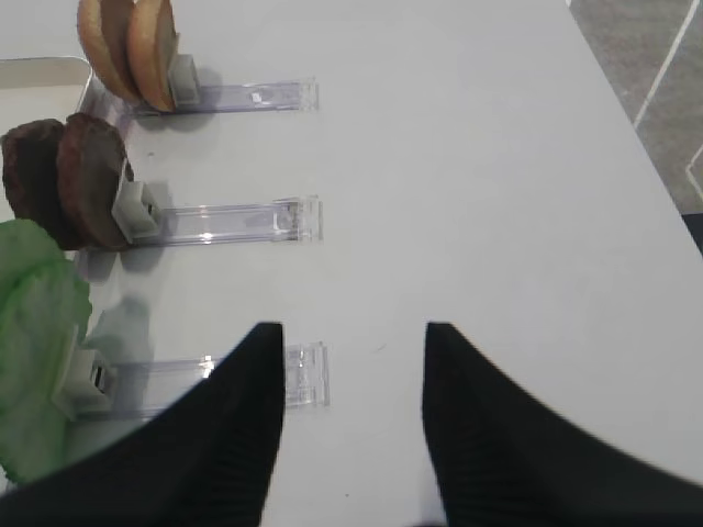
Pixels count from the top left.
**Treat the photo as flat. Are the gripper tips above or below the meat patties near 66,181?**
Below

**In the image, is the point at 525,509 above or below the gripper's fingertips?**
Below

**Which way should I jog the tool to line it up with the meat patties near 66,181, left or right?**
Left

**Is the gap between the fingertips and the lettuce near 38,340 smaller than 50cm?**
Yes

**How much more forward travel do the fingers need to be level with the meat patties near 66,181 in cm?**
Roughly 20.9cm

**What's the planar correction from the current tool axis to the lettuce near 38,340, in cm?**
15.6cm to the left, 7.4cm down

